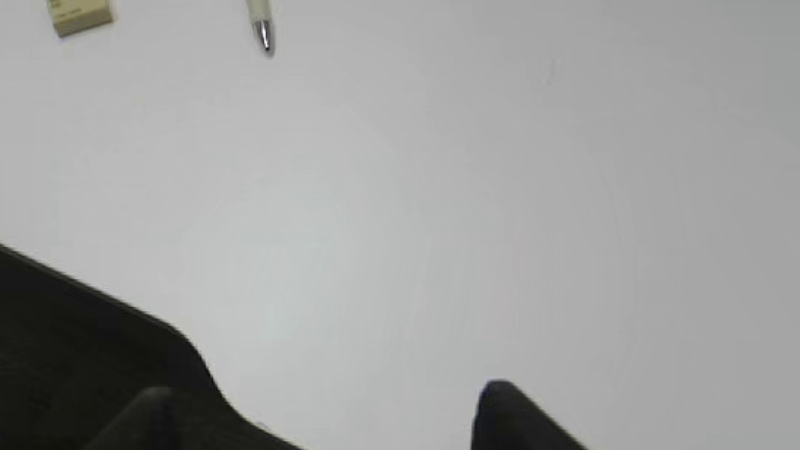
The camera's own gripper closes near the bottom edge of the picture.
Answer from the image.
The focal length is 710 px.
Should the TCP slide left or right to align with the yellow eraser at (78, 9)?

For the yellow eraser at (78, 9), it's left.

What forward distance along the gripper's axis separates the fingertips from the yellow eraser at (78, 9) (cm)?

32.4 cm along the approach axis.

